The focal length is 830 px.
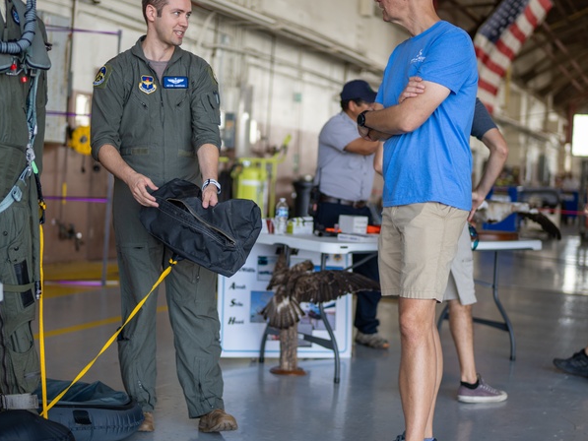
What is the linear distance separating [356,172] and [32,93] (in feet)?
9.14

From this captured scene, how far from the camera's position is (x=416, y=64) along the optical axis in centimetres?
271

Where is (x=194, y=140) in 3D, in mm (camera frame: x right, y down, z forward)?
(-394, -318, 3261)

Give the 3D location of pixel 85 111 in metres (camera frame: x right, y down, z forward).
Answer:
(-2.41, -1.26, 9.52)

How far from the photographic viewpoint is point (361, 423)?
354 centimetres

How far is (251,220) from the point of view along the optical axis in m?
3.11

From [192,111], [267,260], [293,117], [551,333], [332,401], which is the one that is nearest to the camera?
[192,111]

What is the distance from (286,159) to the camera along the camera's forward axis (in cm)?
1471

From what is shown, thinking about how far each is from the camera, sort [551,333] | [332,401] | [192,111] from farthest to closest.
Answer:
[551,333], [332,401], [192,111]

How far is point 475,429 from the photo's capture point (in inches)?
139

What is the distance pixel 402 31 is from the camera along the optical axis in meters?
19.0

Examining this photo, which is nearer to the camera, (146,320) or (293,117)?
(146,320)

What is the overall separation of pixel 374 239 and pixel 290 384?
0.91 m

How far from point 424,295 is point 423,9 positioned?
3.15 ft

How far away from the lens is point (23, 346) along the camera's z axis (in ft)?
8.63

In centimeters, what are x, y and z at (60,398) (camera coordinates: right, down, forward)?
(-86, 66, 306)

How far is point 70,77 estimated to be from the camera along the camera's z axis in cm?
911

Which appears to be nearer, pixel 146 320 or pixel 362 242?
pixel 146 320

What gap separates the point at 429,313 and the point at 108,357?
231 centimetres

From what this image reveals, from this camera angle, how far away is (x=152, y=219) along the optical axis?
9.92 ft

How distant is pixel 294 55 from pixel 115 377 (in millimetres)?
11228

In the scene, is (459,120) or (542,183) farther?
(542,183)

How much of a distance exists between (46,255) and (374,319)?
5.00 metres
